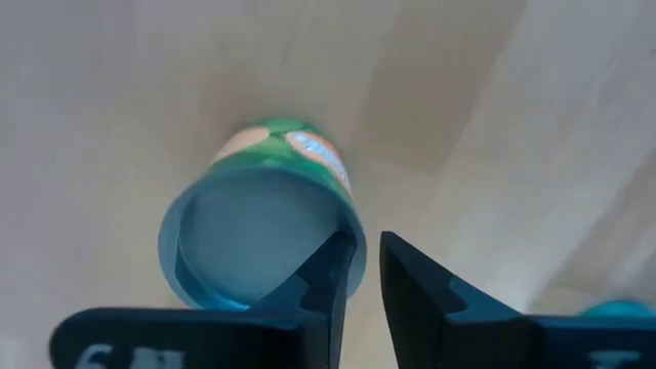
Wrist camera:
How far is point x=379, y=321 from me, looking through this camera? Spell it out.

Twenty centimetres

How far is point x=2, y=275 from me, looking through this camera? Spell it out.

Seventeen centimetres

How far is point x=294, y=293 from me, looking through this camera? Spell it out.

Six centimetres

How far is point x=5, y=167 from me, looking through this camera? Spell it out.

Fourteen centimetres

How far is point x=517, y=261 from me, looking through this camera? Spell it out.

Eighteen centimetres

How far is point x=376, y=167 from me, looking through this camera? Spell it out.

Fifteen centimetres

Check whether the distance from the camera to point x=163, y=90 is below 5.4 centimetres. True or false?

False

